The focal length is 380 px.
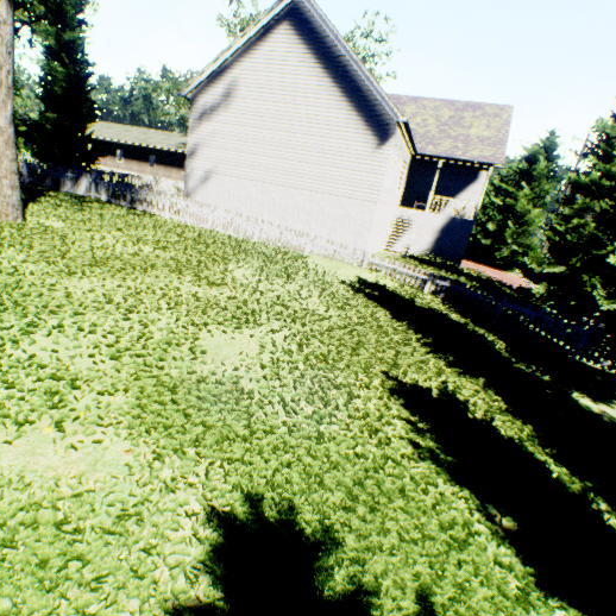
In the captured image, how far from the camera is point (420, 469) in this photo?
5.29 meters

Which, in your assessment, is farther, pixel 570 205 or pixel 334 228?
pixel 570 205

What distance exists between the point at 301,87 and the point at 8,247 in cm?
1385

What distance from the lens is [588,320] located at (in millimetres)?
15659

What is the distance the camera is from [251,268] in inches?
482

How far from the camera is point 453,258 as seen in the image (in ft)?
87.1

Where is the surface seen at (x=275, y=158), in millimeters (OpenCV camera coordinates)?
(-1627, -7119, 18481)

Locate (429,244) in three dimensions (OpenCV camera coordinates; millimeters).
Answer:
(8199, -4277, 26780)

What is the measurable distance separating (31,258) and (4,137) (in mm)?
5230

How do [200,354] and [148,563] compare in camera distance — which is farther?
[200,354]

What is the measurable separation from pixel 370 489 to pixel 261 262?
9859 millimetres

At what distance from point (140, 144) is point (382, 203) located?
37.6m

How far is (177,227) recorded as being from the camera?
1677 cm

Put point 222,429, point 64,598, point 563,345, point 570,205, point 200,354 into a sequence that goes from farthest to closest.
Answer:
point 570,205 > point 563,345 > point 200,354 > point 222,429 > point 64,598

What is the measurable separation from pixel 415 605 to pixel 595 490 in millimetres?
4986

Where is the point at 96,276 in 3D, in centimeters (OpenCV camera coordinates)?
(-475, -70, 826)

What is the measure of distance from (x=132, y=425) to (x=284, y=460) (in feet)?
5.95

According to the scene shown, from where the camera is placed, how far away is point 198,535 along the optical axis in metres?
3.33

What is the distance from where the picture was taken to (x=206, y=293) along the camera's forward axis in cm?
892

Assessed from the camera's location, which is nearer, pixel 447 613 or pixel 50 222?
pixel 447 613

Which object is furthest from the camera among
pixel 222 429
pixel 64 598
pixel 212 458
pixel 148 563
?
pixel 222 429

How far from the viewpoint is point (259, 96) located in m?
18.1

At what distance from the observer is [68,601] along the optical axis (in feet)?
8.33
